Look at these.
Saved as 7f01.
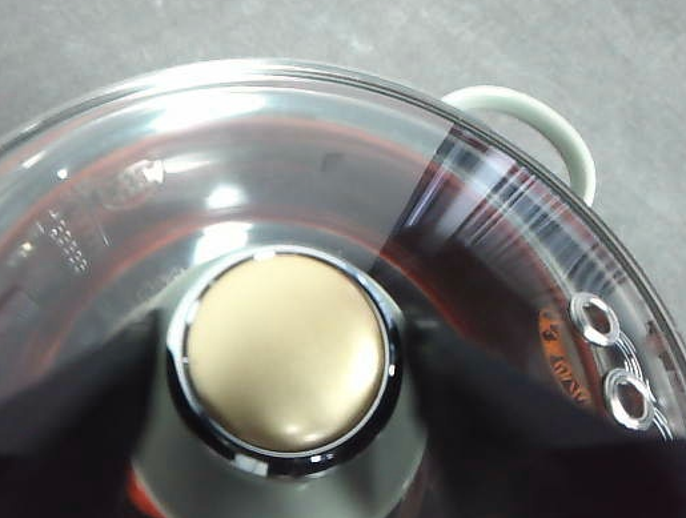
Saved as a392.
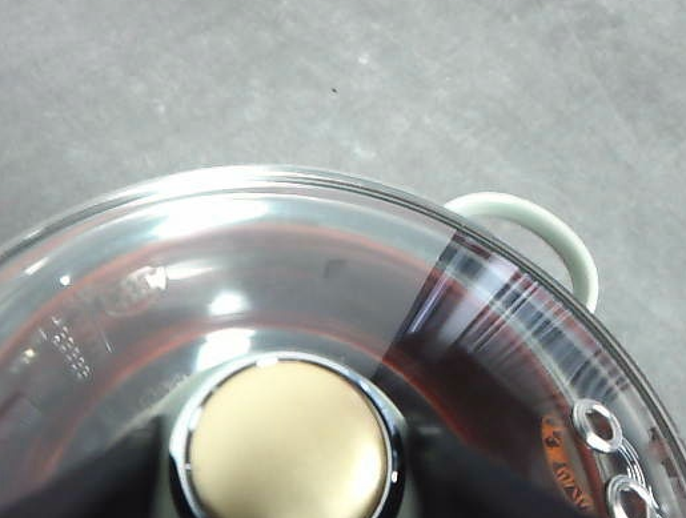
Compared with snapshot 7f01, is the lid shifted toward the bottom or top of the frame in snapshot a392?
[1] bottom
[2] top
1
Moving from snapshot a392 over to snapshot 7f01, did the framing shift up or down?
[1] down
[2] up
1
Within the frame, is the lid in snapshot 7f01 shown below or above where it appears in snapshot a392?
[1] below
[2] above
2
